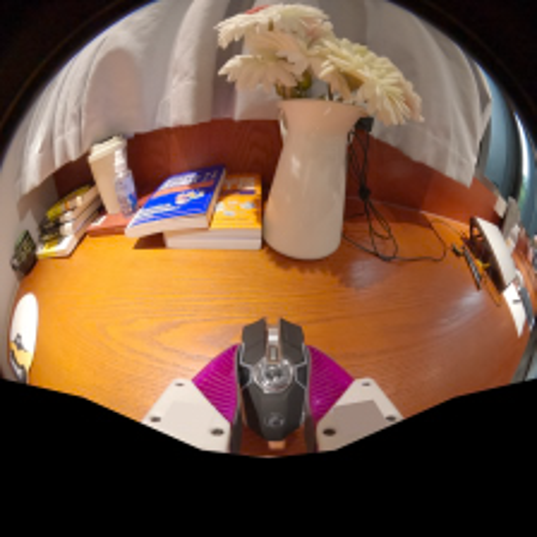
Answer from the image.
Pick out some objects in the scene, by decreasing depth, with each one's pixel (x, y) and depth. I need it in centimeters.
black cable: [377, 224]; 40.3 cm
blue book: [185, 200]; 30.8 cm
yellow book: [236, 224]; 29.9 cm
clear plastic bottle: [125, 190]; 29.5 cm
white vase: [303, 214]; 26.6 cm

